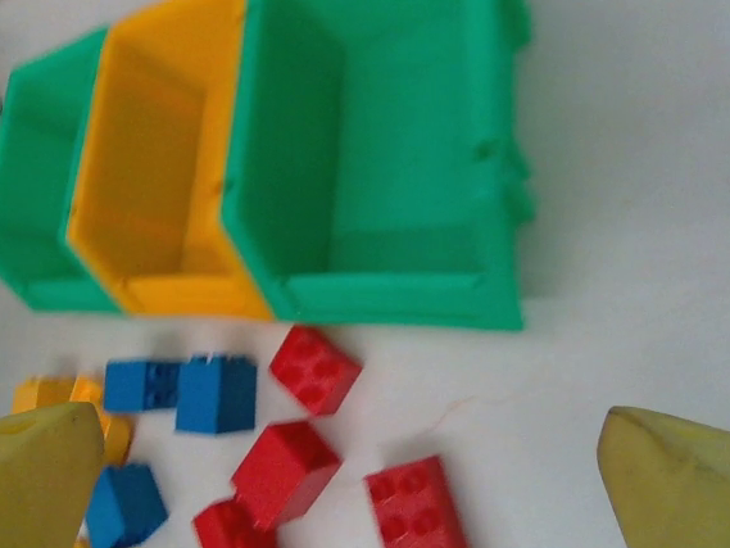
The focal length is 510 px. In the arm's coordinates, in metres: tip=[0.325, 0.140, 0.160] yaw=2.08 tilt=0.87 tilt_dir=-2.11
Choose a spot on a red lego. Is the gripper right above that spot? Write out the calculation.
Red lego: at (416, 515)
Going straight down, the gripper lands at: (524, 403)
Gap right in the picture ≈ -0.044 m
Gap up in the picture ≈ -0.045 m
Picture right, in the arm's axes = (cos(yaw), sin(yaw)) = (cos(2.08), sin(2.08)) = (-0.487, 0.873)
Picture up, in the arm's axes = (-sin(yaw), cos(yaw)) = (-0.873, -0.487)
Move = gap right × picture right + gap up × picture up = -0.044 × (-0.487, 0.873) + (-0.045) × (-0.873, -0.487) = (0.061, -0.016) m
New position = tip + move = (0.325, 0.140) + (0.061, -0.016) = (0.386, 0.124) m
Length of the move = √(0.061² + (-0.016)²) = 0.063 m
Lined up (within 0.02 m)? 0.063 ≥ 0.02, so no
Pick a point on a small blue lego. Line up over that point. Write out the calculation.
Small blue lego: at (136, 384)
Going straight down, the gripper lands at: (524, 403)
Gap right in the picture ≈ -0.220 m
Gap up in the picture ≈ 0.006 m
Picture right, in the arm's axes = (cos(yaw), sin(yaw)) = (cos(2.08), sin(2.08)) = (-0.487, 0.873)
Picture up, in the arm's axes = (-sin(yaw), cos(yaw)) = (-0.873, -0.487)
Move = gap right × picture right + gap up × picture up = -0.220 × (-0.487, 0.873) + 0.006 × (-0.873, -0.487) = (0.102, -0.195) m
New position = tip + move = (0.325, 0.140) + (0.102, -0.195) = (0.427, -0.055) m
Length of the move = √(0.102² + (-0.195)²) = 0.220 m
Lined up already (within 0.02 m)? 0.220 ≥ 0.02, so no
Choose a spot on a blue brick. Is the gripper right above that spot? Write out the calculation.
Blue brick: at (216, 389)
Going straight down, the gripper lands at: (524, 403)
Gap right in the picture ≈ -0.153 m
Gap up in the picture ≈ 0.004 m
Picture right, in the arm's axes = (cos(yaw), sin(yaw)) = (cos(2.08), sin(2.08)) = (-0.487, 0.873)
Picture up, in the arm's axes = (-sin(yaw), cos(yaw)) = (-0.873, -0.487)
Move = gap right × picture right + gap up × picture up = -0.153 × (-0.487, 0.873) + 0.004 × (-0.873, -0.487) = (0.071, -0.136) m
New position = tip + move = (0.325, 0.140) + (0.071, -0.136) = (0.396, 0.004) m
Length of the move = √(0.071² + (-0.136)²) = 0.153 m
Lined up (within 0.02 m)? 0.153 ≥ 0.02, so no
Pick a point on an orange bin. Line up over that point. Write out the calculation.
Orange bin: at (145, 229)
Going straight down, the gripper lands at: (524, 403)
Gap right in the picture ≈ -0.217 m
Gap up in the picture ≈ 0.102 m
Picture right, in the arm's axes = (cos(yaw), sin(yaw)) = (cos(2.08), sin(2.08)) = (-0.487, 0.873)
Picture up, in the arm's axes = (-sin(yaw), cos(yaw)) = (-0.873, -0.487)
Move = gap right × picture right + gap up × picture up = -0.217 × (-0.487, 0.873) + 0.102 × (-0.873, -0.487) = (0.017, -0.239) m
New position = tip + move = (0.325, 0.140) + (0.017, -0.239) = (0.342, -0.099) m
Length of the move = √(0.017² + (-0.239)²) = 0.240 m
Lined up already (within 0.02 m)? 0.240 ≥ 0.02, so no
